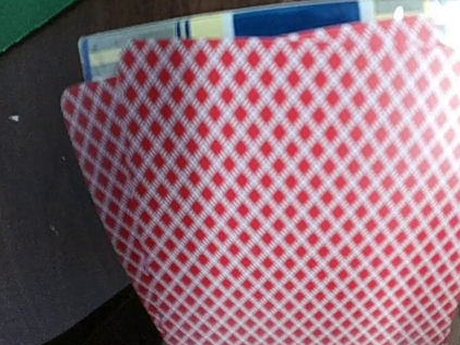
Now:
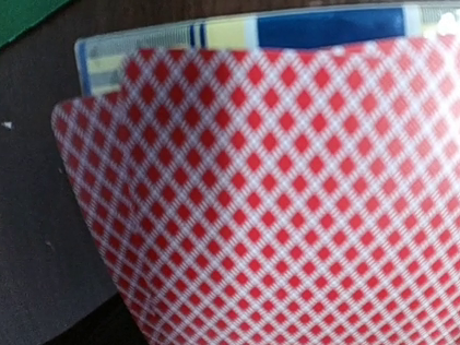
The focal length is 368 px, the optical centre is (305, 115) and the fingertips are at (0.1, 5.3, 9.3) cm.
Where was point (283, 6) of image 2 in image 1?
[259, 3]
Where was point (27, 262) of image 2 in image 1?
[32, 249]
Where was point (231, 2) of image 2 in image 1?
[213, 2]
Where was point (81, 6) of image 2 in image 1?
[82, 8]
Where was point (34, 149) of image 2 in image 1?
[39, 139]
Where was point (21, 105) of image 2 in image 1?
[27, 99]
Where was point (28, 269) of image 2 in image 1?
[34, 254]
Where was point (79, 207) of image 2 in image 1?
[83, 178]
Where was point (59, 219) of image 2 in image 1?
[62, 200]
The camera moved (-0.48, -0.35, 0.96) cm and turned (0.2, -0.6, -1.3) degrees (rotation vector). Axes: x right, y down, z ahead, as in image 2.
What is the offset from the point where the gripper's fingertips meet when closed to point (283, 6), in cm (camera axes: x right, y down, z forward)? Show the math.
Match in image 1: (259, 3)
Lens distortion: small
Without the rotation = (259, 3) rotated by (-0.2, 0.6, 1.3) degrees = (265, 4)
Parallax in x = 265 − 283 = -18 px
Pixels from centre = 265 − 305 = -40 px
Depth = (focal length × move right − pixels from centre × move ahead) ÷ parallax = (368 × (-0.48) − (-40) × 0.96) ÷ (-18) = (-176.64 − (-38.4)) ÷ (-18) = -138.24 ÷ (-18) = 7.7 cm
Right of the camera = (x − centre x) × depth ÷ focal length = (283 − 305) × 7.7 ÷ 368 = -0.5 cm
Down from the camera = (y − centre y) × depth ÷ focal length = (6 − 115) × 7.7 ÷ 368 = -2.3 cm
From the fingertips = (right, down, depth) − fingertips = (-0.5, -2.3, 7.7) − (0.1, 5.3, 9.3) = (-0.6, -7.6, -1.6) cm
If I closed now, would that point be between the fingertips? no
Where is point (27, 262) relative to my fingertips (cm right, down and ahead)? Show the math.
Match in image 1: (32, 249)
Lens distortion: too large to triangulate
Depth by eye ≈ 9.3 cm
Right of the camera ≈ -9.4 cm
Down from the camera ≈ 4.9 cm
From the fingertips = (right, down, depth) − fingertips = (-9.4, 4.9, 9.3) − (0.1, 5.3, 9.3) = (-9.5, -0.4, 0.0) cm
If I closed now, would that point be between the fingertips? no
